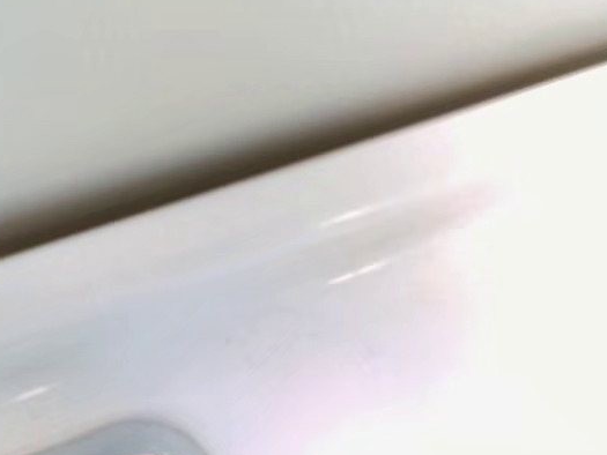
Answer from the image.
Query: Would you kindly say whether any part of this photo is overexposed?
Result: Yes, the right side is washed out to nearly pure white.
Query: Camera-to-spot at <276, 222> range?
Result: Around 0.329 meters
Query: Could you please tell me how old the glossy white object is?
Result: I'm sorry, but its age can't be determined from this photo.
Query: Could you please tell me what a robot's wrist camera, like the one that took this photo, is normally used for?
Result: It is normally used to give the robot a close view of what it is reaching for or handling.
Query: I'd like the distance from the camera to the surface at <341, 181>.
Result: Around 0.337 meters
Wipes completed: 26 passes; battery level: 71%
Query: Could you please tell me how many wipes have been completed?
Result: 26 passes have been completed.
